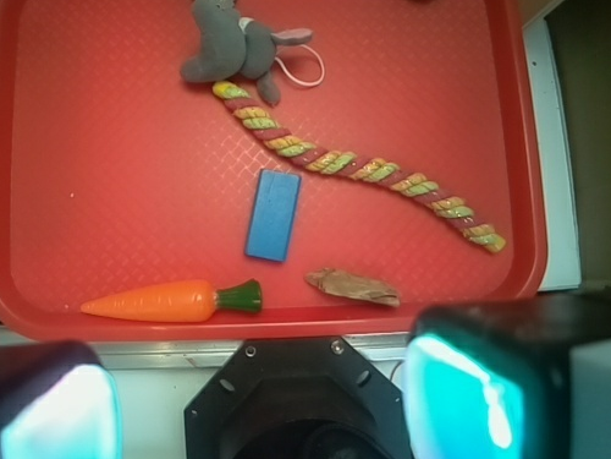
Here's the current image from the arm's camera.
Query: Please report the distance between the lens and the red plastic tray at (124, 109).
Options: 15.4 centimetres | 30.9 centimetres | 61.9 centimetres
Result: 30.9 centimetres
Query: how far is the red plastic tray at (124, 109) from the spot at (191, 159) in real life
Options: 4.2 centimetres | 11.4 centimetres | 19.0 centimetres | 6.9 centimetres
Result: 6.9 centimetres
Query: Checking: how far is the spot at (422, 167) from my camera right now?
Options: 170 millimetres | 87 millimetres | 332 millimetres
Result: 332 millimetres
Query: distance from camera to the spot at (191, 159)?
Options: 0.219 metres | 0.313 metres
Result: 0.313 metres
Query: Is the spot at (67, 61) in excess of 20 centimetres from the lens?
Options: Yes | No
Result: Yes
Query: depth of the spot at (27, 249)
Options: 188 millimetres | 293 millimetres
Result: 293 millimetres
